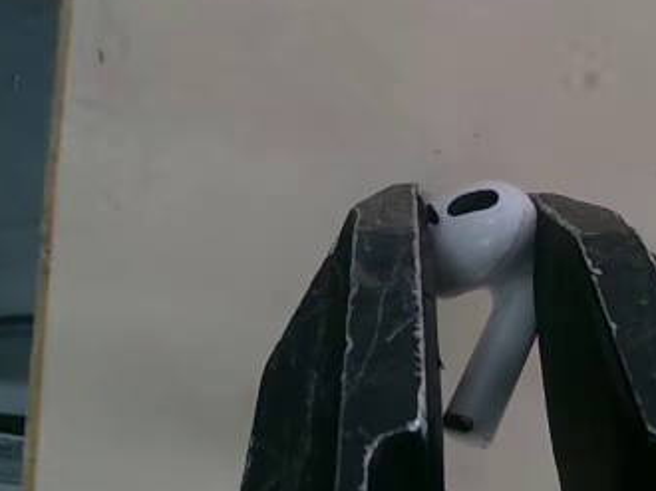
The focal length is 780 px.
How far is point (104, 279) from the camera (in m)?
0.113
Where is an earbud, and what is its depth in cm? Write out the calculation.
Location: (486, 221)
Edges: (483, 183), (483, 444)
Size in the image = 444 - 183 = 261 px
True size ~ 3.1 cm
Depth = focal length * true size / size in the image = 780 * 3.1 / 261 = 9.3 cm
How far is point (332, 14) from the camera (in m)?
0.116
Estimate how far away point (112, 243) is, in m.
0.114
